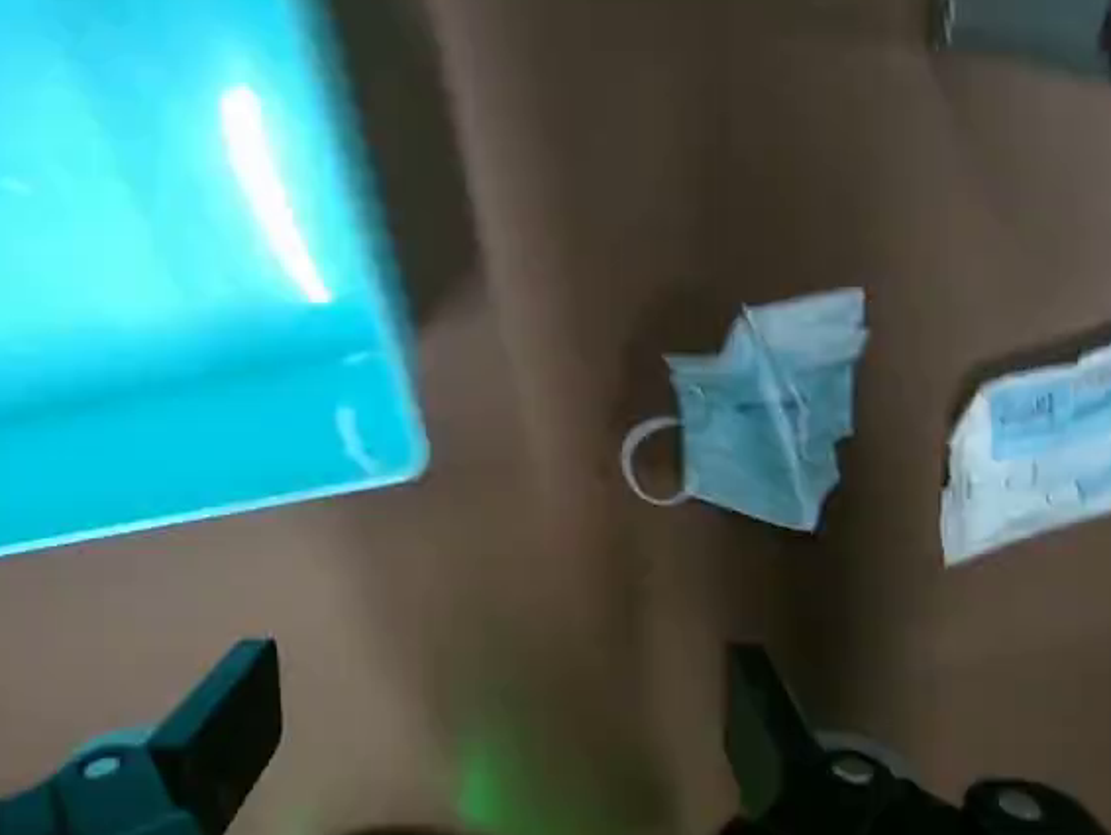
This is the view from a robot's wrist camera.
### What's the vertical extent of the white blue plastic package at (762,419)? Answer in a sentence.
I'd say 0.058 m.

